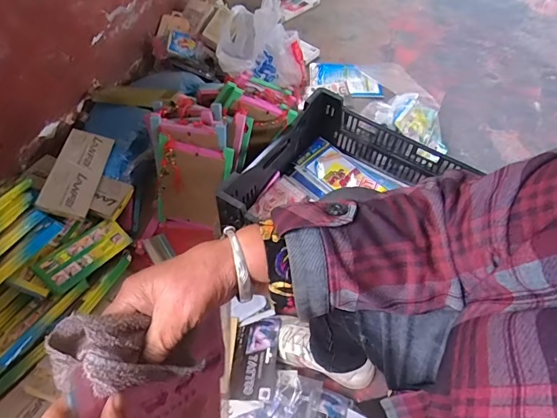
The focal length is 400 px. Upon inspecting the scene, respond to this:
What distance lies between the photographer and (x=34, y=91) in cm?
81.3

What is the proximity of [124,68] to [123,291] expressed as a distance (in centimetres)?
98.9

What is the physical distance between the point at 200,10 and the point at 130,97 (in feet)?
1.552

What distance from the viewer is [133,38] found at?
3.685ft

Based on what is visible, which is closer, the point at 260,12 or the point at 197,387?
the point at 197,387

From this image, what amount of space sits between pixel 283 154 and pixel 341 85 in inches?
16.50

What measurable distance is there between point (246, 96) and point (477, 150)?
0.673m

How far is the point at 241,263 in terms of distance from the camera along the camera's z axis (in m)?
0.306

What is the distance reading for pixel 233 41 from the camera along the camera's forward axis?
1.088m

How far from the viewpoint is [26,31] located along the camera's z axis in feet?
2.496

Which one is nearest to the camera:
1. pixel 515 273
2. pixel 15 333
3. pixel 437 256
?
pixel 515 273

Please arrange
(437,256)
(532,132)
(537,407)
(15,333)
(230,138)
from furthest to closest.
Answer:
(532,132), (230,138), (15,333), (437,256), (537,407)

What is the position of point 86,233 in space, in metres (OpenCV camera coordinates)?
(-0.387, 0.049, 0.800)

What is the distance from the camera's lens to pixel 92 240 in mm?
794

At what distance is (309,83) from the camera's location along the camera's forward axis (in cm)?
129.1

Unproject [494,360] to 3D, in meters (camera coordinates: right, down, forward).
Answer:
(0.136, 0.095, 0.250)

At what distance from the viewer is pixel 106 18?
99.6cm

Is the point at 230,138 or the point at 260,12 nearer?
the point at 230,138

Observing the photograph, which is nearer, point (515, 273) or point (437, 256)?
point (515, 273)

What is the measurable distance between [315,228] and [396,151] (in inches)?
27.72

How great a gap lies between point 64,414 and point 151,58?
1.144 metres

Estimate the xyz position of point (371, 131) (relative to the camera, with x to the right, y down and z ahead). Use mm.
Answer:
(223, -187, 955)

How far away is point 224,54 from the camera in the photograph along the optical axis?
1.105m
